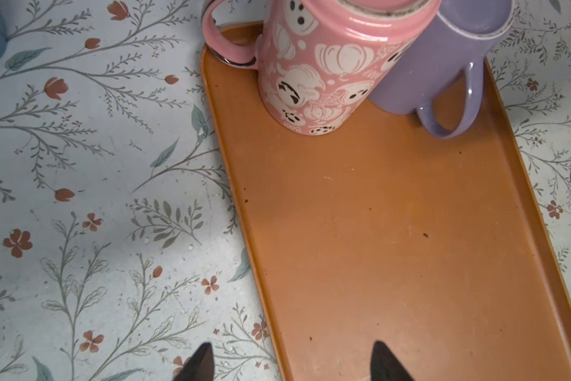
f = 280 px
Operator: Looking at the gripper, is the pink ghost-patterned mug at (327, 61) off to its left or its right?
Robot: Confirmed: right.
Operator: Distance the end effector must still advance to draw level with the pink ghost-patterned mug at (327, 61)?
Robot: Still 9.5 centimeters.
